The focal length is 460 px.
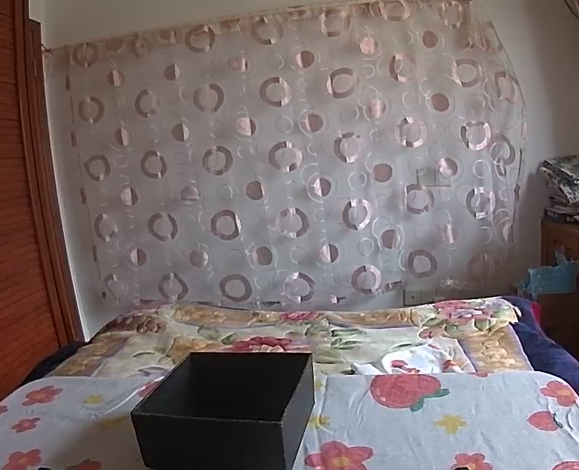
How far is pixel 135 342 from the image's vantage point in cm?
130.2

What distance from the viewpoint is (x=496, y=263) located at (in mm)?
2126

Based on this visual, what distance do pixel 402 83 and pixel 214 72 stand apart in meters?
0.90

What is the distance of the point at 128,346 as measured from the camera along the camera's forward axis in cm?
127.3

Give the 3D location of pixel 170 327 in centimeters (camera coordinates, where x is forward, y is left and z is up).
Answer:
(139.8, 37.8, -28.8)

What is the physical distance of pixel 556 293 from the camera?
5.531ft

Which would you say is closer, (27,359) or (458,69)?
(27,359)

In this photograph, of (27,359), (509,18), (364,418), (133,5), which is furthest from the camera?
(133,5)

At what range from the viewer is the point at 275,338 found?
134.6 centimetres

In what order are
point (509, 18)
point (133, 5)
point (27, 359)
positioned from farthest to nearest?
point (133, 5) → point (509, 18) → point (27, 359)

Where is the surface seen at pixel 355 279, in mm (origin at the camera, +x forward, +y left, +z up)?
(2247, -324, -214)

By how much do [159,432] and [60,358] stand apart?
1119 mm

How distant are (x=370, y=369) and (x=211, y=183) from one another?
1.41 m

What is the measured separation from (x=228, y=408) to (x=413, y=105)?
6.457 feet

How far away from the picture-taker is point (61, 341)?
1370 millimetres

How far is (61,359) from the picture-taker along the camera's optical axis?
1.23m

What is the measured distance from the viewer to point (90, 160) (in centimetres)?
226.0

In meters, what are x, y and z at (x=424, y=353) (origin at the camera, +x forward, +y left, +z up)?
(1.165, -0.368, -0.305)

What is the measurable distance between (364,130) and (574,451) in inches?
77.22

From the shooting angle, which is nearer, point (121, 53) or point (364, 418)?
point (364, 418)

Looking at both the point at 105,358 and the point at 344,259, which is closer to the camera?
the point at 105,358

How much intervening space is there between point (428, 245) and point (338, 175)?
1.794 feet

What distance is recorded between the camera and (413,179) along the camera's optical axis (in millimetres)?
2151
